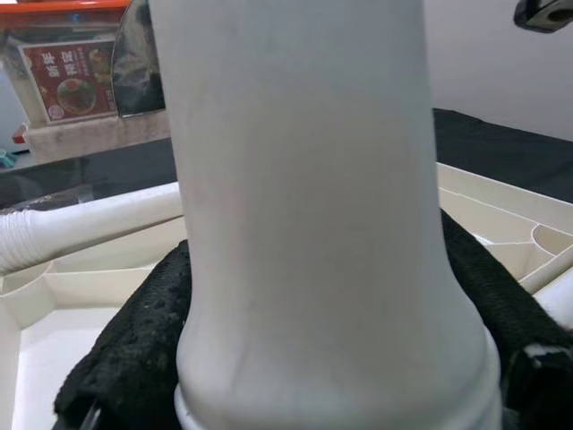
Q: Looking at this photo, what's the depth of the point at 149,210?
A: Approximately 33.5 cm
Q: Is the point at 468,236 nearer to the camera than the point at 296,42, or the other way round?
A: The point at 296,42
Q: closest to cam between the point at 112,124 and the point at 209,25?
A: The point at 209,25
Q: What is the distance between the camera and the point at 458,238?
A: Approximately 7.9 cm
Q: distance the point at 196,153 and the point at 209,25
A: Approximately 1.9 cm
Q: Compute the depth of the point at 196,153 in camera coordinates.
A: Approximately 6.1 cm
